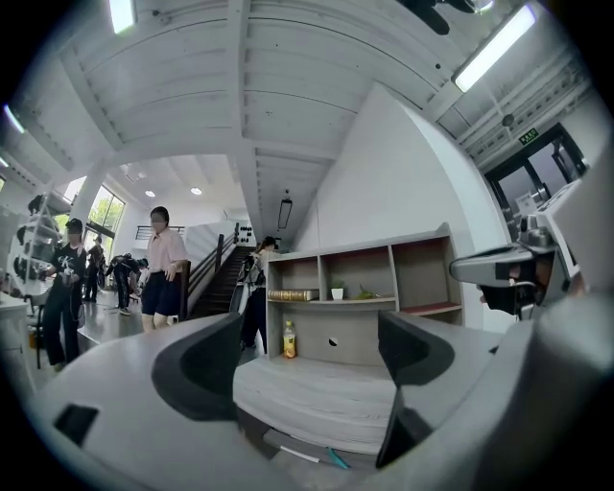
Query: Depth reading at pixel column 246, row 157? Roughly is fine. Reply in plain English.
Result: Measured from the camera, pixel column 246, row 157 is 1.6 metres away.
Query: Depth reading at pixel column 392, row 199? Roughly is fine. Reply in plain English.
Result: Measured from the camera, pixel column 392, row 199 is 0.9 metres away.
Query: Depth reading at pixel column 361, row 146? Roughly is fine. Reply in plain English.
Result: Measured from the camera, pixel column 361, row 146 is 1.2 metres away.
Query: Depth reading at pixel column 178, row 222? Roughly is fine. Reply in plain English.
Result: Measured from the camera, pixel column 178, row 222 is 4.2 metres away.
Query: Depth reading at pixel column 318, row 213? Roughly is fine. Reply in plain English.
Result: Measured from the camera, pixel column 318, row 213 is 2.6 metres away.
